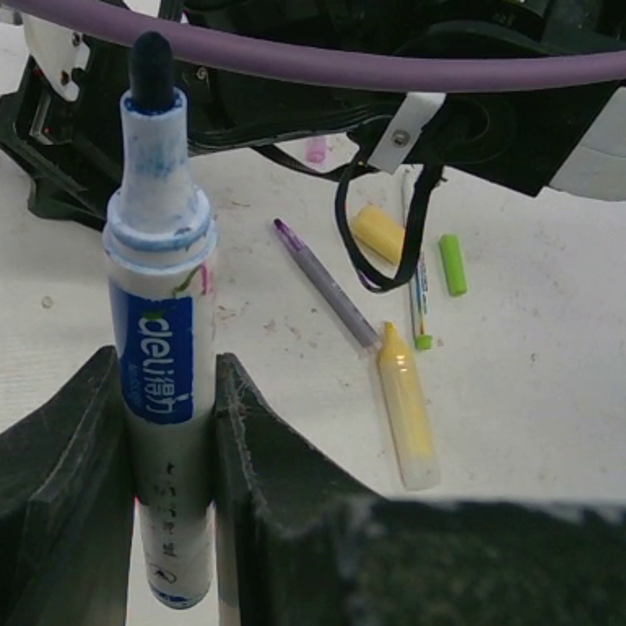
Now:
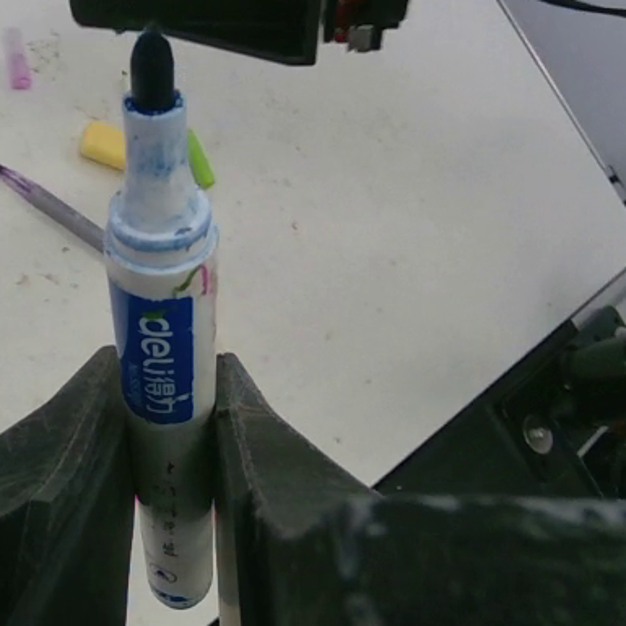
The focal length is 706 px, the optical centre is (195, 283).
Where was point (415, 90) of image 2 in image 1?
out of view
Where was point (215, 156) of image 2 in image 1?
[471, 268]
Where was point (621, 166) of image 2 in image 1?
out of view
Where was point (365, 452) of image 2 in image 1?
hidden
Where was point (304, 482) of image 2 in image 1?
on the gripper
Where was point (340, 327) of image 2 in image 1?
[556, 472]
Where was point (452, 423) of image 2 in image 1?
out of view
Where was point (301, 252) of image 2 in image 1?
[534, 385]
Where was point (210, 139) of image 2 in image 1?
[471, 251]
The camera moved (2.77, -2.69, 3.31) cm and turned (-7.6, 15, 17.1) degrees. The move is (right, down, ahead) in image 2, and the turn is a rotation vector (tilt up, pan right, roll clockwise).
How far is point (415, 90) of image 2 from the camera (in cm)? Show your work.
Match in image 1: out of view, so can't triangulate
Depth ≈ 61.7 cm
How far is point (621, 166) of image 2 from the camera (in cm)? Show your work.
Match in image 1: out of view, so can't triangulate
Depth ≈ 77.1 cm
